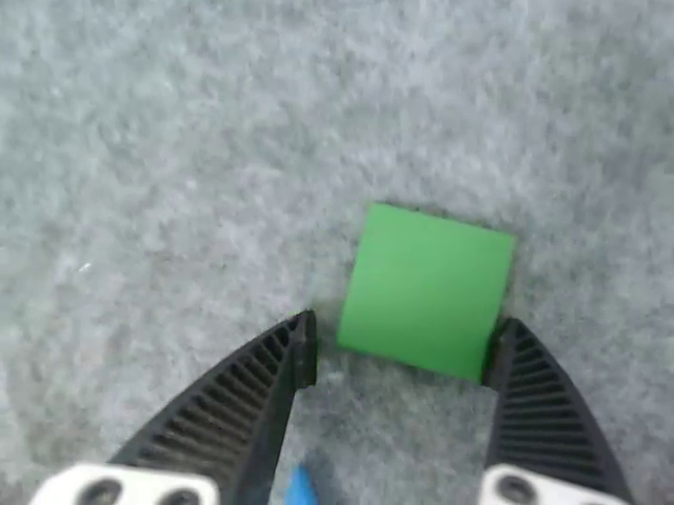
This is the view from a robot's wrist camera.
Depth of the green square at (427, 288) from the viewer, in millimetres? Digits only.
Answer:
107
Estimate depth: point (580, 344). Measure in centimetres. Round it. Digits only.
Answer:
11
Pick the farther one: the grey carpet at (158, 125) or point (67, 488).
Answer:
grey carpet at (158, 125)
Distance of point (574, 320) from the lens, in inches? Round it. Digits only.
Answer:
4
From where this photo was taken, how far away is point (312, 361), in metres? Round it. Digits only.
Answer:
0.11
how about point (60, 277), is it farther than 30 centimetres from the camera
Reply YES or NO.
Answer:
NO.
